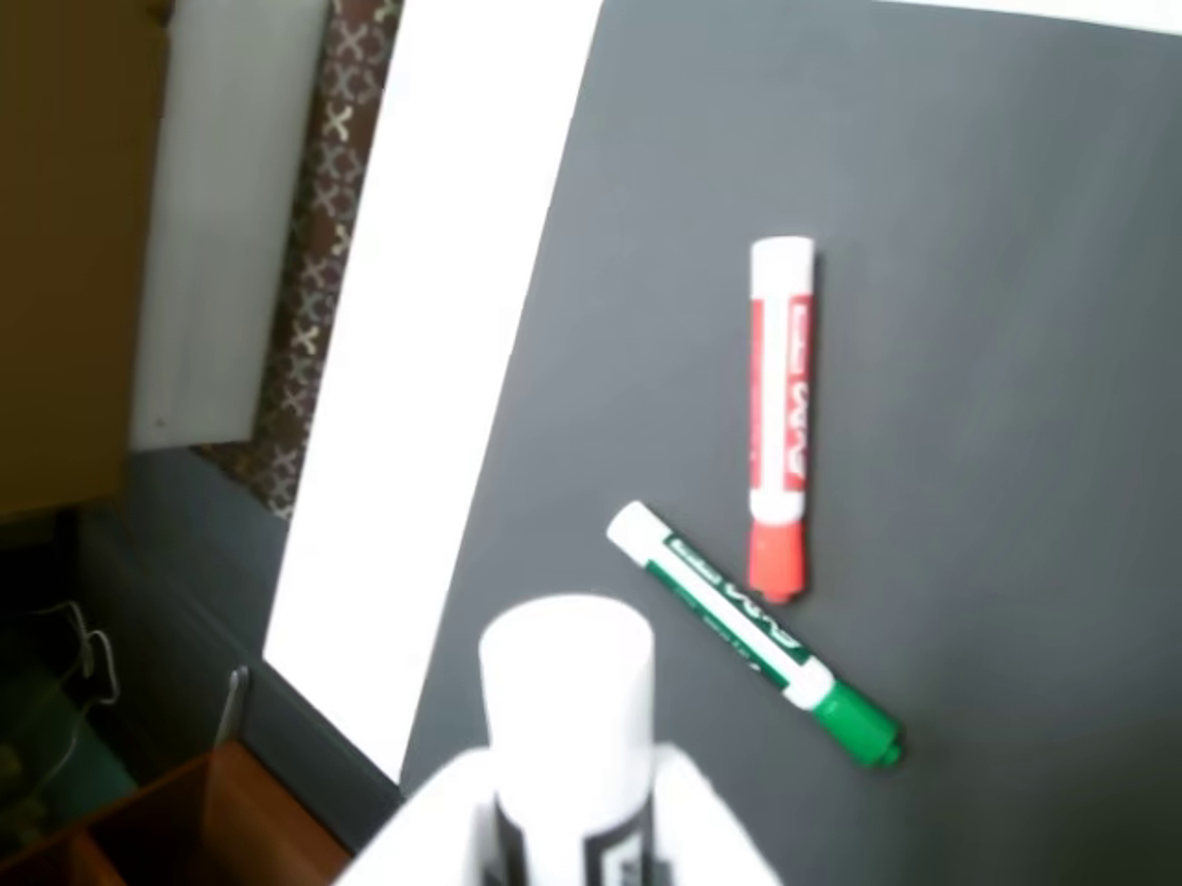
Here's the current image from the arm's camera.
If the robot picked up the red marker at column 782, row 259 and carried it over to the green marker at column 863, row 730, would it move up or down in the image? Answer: down
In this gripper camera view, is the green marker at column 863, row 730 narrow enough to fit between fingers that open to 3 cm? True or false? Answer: true
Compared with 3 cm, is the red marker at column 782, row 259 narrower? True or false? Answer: true
